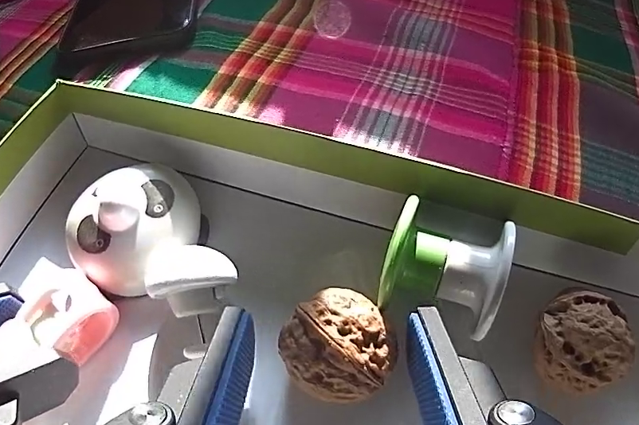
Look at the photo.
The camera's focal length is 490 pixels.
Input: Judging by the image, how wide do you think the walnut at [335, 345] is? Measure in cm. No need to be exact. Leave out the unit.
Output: 3
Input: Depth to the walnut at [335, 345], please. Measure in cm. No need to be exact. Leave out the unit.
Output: 11
